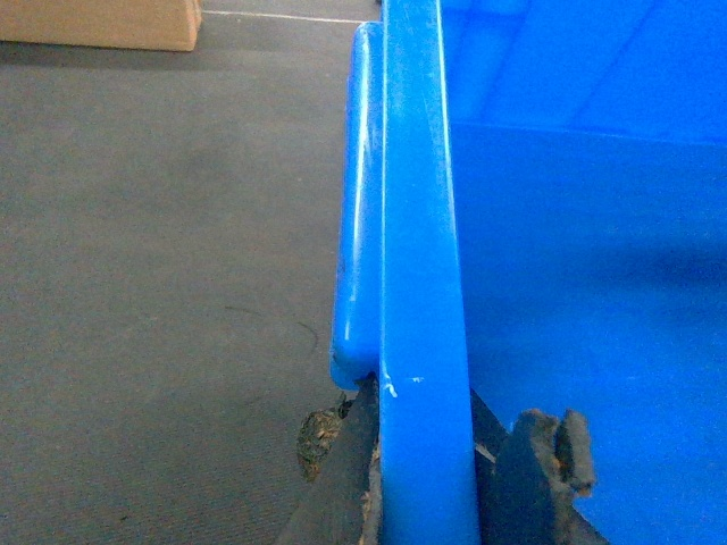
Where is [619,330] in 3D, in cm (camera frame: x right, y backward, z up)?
(13.8, -26.0, -2.6)

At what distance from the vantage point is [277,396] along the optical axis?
1.228 feet

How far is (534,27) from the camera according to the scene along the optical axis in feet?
0.76

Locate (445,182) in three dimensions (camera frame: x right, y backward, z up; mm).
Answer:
(14, -91, 20)

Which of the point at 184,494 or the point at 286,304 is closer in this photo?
the point at 184,494

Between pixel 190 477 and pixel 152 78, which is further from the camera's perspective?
pixel 152 78

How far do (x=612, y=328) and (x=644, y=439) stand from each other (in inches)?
2.38

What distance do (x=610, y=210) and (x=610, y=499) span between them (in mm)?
174

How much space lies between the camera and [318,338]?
0.41 metres

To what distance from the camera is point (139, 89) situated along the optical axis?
693 mm

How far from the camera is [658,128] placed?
11.99 inches

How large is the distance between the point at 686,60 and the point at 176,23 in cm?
75.3

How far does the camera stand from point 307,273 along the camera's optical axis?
474mm

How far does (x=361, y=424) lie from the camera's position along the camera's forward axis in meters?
0.08

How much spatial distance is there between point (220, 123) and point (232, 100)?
0.224 feet

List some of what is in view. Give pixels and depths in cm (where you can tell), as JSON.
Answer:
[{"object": "rounded handle bulge", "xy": [358, 206], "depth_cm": 9.2}, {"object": "cardboard carton", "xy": [103, 19]}, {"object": "box", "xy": [423, 227], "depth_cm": 8.7}]

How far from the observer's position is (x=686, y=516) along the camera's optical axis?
21.2cm

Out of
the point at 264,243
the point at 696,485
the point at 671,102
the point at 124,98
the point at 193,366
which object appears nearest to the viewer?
the point at 696,485
